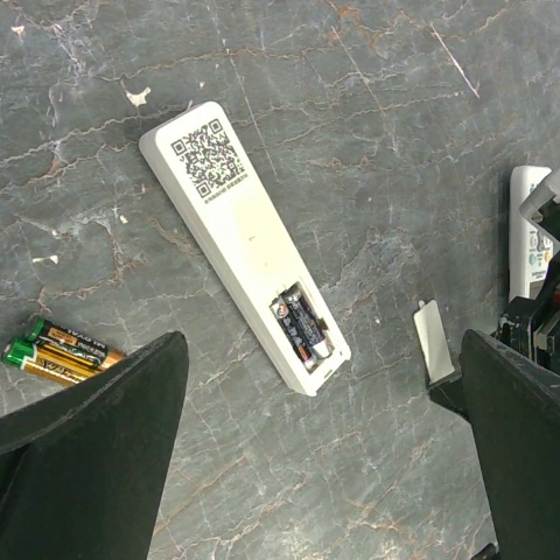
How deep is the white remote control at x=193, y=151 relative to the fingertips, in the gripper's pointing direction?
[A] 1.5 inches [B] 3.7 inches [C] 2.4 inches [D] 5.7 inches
[B]
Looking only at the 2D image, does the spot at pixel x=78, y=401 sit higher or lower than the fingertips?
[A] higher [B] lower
[B]
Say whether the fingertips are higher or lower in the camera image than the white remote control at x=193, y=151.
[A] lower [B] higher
[A]
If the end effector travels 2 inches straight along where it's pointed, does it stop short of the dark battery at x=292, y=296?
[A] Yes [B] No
[A]
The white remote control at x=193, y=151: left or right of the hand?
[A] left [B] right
[A]
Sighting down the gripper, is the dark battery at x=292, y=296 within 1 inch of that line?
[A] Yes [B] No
[B]
